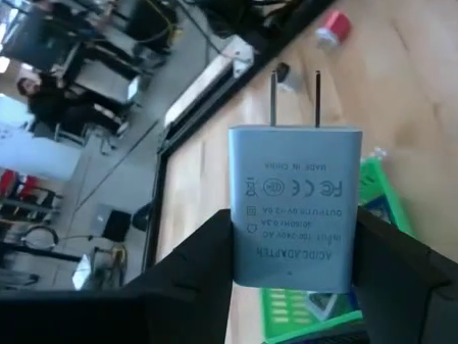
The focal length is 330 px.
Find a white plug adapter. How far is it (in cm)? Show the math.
Location: (293, 181)
Endpoints: (229, 177), (358, 185)
Size in the image = sqrt((358 - 229)^2 + (185 - 177)^2) = 129 px
Real size: about 3.6 cm
Distance = focal length * real size / size in the image = 330 * 3.6 / 129 = 9.2 cm
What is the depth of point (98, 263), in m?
3.047
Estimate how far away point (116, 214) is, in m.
3.242
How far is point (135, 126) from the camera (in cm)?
444.5
